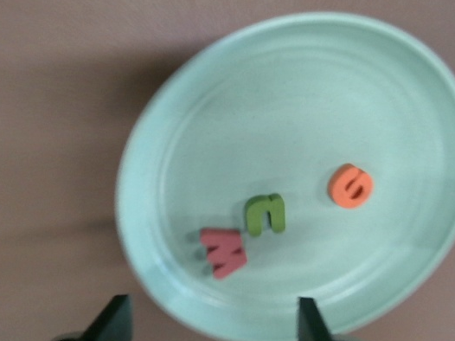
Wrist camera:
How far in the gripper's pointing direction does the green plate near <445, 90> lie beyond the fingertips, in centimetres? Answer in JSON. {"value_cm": 1.7}
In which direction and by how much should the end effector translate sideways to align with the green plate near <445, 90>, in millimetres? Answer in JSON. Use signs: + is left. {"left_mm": -116}
